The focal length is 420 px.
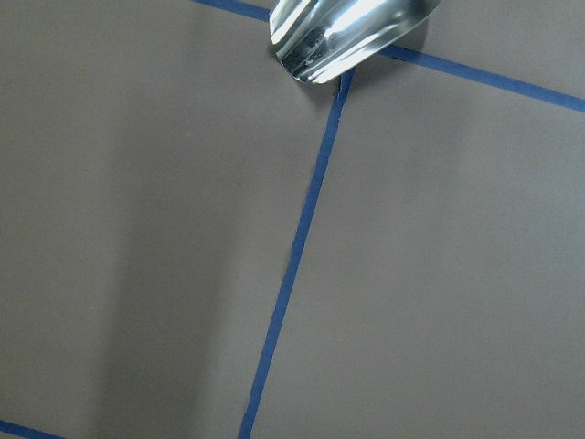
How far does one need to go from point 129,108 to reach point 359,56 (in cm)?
19.2

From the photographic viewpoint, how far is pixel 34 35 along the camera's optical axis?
0.35 m

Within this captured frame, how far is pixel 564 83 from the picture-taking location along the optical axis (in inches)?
13.77

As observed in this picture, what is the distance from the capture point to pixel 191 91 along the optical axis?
0.35m

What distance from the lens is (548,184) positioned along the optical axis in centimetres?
35.6

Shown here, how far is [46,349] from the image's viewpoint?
36.7cm

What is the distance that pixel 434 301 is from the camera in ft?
1.19

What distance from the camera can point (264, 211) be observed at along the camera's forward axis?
1.175ft

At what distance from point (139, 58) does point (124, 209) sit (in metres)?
0.13

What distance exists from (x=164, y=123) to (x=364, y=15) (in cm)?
18.0

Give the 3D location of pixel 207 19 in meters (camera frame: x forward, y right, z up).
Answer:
(0.347, -0.070, 0.163)

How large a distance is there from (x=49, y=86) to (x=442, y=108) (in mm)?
327

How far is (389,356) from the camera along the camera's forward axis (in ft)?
1.20

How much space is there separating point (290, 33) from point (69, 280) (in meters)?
0.28

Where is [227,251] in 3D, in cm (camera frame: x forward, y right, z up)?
(36.1, -5.7, -2.9)

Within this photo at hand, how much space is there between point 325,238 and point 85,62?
9.74 inches

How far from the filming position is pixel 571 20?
346 mm

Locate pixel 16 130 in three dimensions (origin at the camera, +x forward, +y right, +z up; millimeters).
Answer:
(353, -232, 74)
